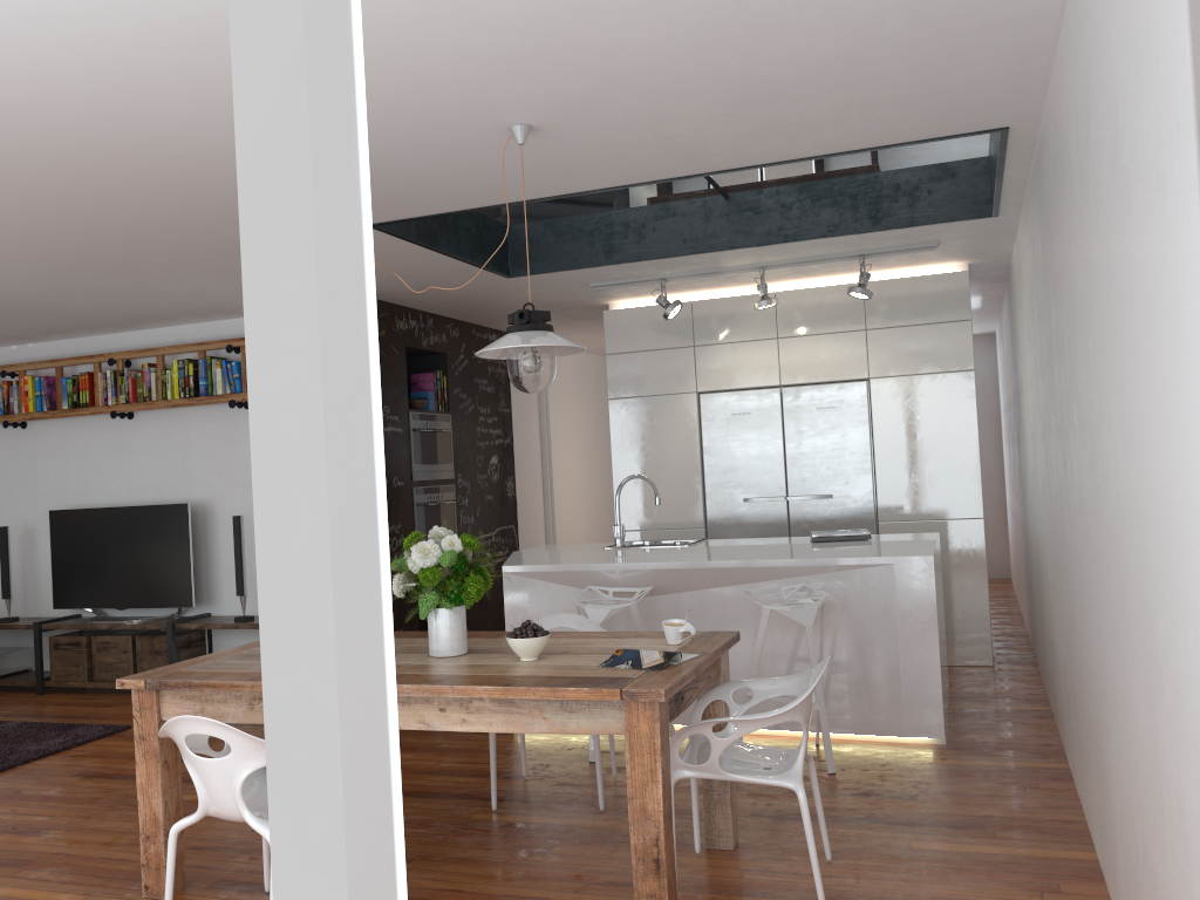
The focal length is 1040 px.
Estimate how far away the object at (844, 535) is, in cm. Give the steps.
Edges: (810, 537), (871, 534)
True span ≈ 32.5 cm
Span in the image = √((871 - 810)² + (537 - 534)²) = 61 px
Distance from the camera = focal length · true span / span in the image = 1040 · 32.5 / 61 = 554.1 cm
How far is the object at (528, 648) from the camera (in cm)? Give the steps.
Edges: (506, 639), (549, 638)
True span ≈ 14.1 cm
Span in the image = √((549 - 506)² + (639 - 638)²) = 43 px
Distance from the camera = focal length · true span / span in the image = 1040 · 14.1 / 43 = 341.0 cm
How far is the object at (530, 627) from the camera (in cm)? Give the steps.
Edges: (506, 634), (549, 630)
True span ≈ 14.1 cm
Span in the image = √((549 - 506)² + (634 - 630)²) = 43 px
Distance from the camera = focal length · true span / span in the image = 1040 · 14.1 / 43 = 341.0 cm
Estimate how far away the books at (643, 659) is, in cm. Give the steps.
Edges: (599, 666), (693, 655)
True span ≈ 29.4 cm
Span in the image = √((693 - 599)² + (666 - 655)²) = 95 px
Distance from the camera = focal length · true span / span in the image = 1040 · 29.4 / 95 = 321.9 cm
